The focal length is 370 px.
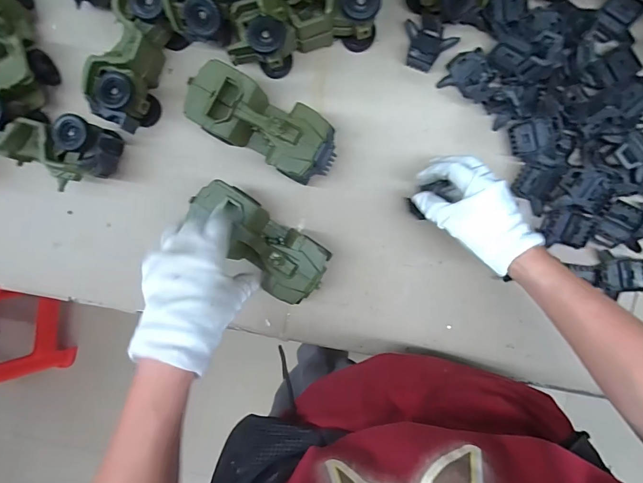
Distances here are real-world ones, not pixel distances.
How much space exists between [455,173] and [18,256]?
607mm

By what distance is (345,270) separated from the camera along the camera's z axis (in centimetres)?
50.3

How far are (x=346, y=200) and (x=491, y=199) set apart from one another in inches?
7.07

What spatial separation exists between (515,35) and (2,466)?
203.2 centimetres

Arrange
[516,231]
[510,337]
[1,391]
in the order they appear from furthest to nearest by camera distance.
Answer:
[1,391] → [510,337] → [516,231]

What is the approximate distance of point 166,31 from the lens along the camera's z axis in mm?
464

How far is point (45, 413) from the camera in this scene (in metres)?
1.46

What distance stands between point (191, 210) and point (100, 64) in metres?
0.21

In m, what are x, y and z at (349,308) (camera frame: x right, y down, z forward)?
(0.037, 0.090, 0.501)

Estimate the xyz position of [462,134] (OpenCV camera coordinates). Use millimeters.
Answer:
(182, -138, 488)

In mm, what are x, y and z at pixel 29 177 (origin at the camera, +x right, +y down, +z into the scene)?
(-404, -88, 498)

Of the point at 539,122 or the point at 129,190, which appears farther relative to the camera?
the point at 129,190

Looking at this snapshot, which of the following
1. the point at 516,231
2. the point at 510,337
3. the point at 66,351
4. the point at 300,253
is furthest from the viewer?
the point at 66,351

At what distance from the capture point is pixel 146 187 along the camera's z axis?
514mm

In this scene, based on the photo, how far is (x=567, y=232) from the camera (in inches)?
18.34

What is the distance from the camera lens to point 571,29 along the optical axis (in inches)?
17.38

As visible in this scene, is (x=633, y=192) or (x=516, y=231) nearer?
(x=516, y=231)

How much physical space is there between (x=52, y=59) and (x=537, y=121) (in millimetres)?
645

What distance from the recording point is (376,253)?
1.635 feet

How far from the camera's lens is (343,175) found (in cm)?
48.9

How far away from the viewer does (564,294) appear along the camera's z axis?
33.6 cm

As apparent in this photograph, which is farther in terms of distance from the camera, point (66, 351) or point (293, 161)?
point (66, 351)

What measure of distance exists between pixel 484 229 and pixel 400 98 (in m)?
0.21
